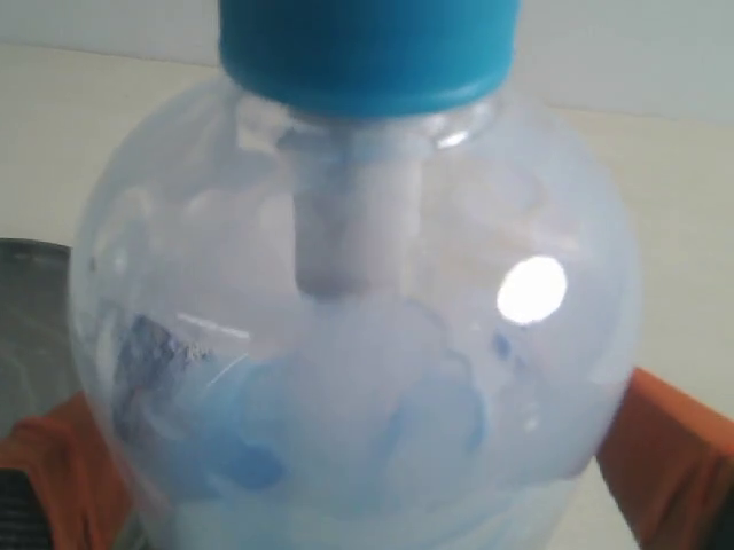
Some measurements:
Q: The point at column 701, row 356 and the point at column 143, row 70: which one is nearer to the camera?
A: the point at column 701, row 356
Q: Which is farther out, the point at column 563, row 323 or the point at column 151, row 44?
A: the point at column 151, row 44
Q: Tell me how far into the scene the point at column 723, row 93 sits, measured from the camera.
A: 48.9cm
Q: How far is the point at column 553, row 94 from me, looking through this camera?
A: 51.7cm
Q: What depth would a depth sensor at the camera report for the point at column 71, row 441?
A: 8.4cm
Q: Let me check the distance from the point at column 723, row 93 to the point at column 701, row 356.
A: 30.4cm
